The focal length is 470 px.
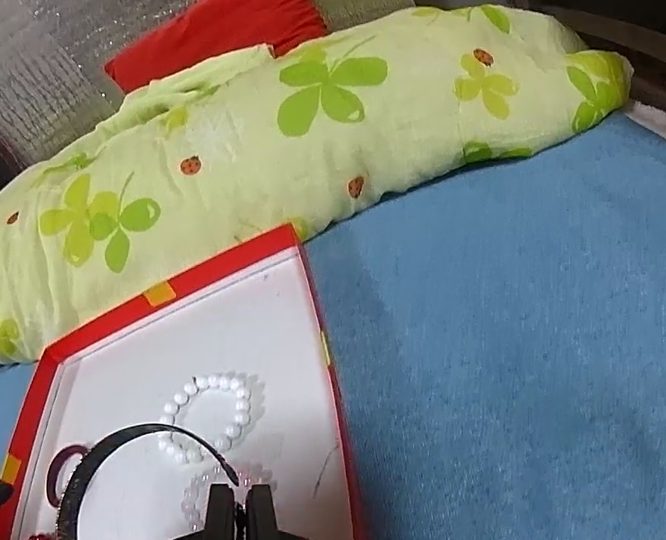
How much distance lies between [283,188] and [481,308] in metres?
0.18

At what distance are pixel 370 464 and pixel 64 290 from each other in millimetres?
350

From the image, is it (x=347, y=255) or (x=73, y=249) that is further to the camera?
(x=73, y=249)

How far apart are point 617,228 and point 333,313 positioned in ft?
0.72

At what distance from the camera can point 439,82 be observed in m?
0.36

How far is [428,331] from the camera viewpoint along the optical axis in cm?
27.4

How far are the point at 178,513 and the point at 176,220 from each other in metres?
0.25

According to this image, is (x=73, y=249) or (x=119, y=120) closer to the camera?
(x=73, y=249)

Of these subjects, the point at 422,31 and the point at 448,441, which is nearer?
the point at 448,441

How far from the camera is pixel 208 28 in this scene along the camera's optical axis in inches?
30.49

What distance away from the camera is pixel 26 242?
16.47 inches

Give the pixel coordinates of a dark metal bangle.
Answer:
(80, 523)

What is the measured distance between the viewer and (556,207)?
325mm

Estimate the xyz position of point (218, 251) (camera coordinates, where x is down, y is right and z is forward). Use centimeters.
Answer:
(-1.7, -9.6, 38.8)

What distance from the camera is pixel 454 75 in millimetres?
364

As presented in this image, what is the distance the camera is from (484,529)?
0.564 feet

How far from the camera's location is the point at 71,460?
28.1 cm

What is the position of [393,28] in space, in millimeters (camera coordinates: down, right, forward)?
(-228, 66, 392)
